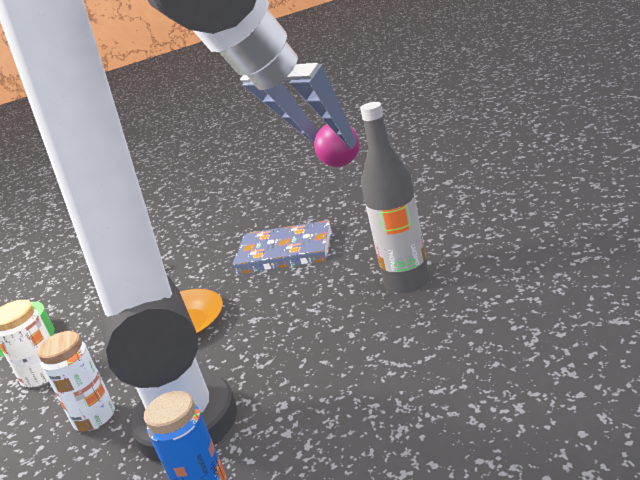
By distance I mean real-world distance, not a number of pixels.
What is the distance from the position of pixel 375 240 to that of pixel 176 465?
47.8 centimetres

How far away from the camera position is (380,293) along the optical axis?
45.07 inches

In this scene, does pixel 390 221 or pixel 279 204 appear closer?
pixel 390 221

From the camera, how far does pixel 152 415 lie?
2.542 ft

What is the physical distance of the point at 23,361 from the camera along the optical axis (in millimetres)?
1107

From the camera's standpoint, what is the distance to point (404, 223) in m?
1.074

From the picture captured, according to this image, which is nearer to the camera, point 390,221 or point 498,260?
point 390,221

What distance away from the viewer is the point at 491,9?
266.4cm

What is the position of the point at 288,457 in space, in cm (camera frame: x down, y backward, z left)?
(26.7, -87.2, 3.9)

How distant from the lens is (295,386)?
0.989 m

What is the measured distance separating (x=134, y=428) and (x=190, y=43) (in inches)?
110.99

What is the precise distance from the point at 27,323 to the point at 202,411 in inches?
13.87

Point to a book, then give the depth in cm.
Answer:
(283,247), 131.6 cm

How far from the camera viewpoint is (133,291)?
82.7cm

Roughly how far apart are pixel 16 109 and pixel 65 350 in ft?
8.023

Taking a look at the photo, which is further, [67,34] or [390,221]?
[390,221]

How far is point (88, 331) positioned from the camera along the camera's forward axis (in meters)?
1.255

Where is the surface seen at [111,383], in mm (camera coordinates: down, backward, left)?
(222, -1098, 322)
